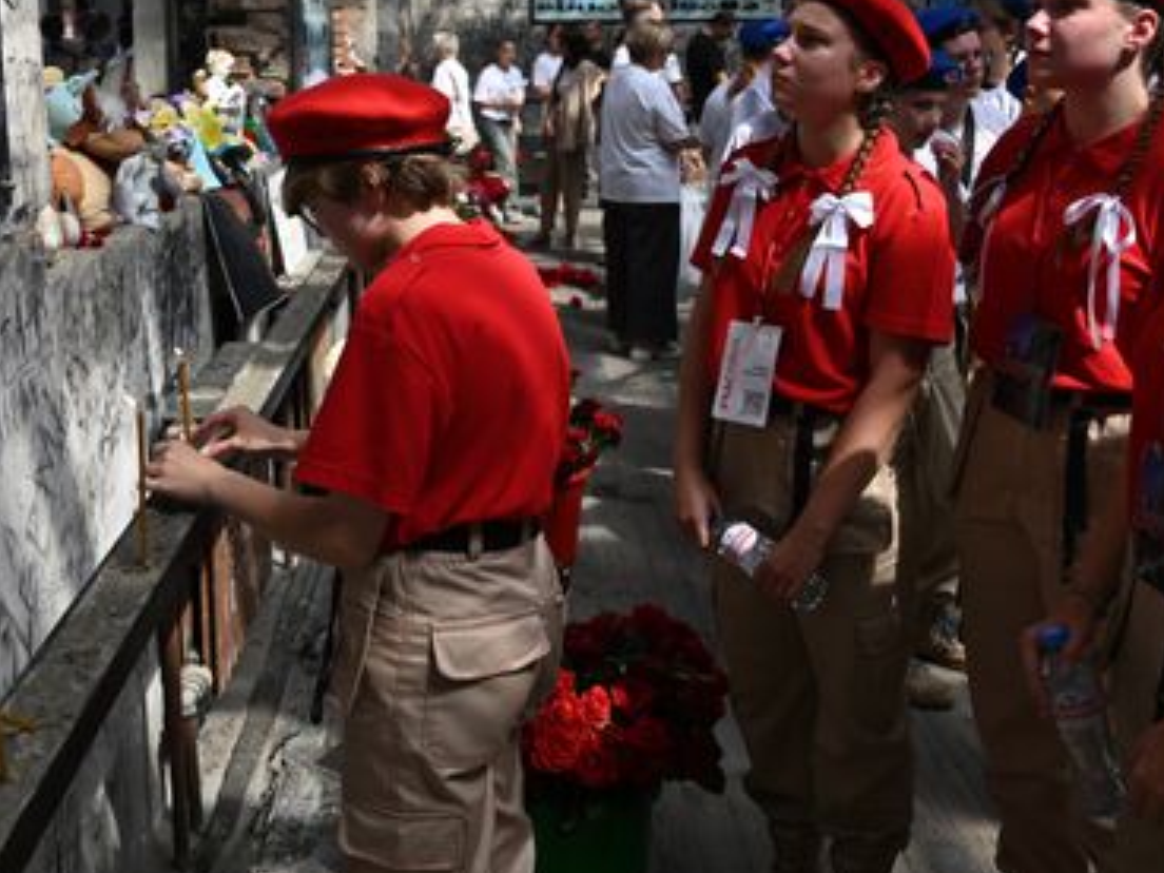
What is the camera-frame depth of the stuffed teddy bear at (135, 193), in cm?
429.7
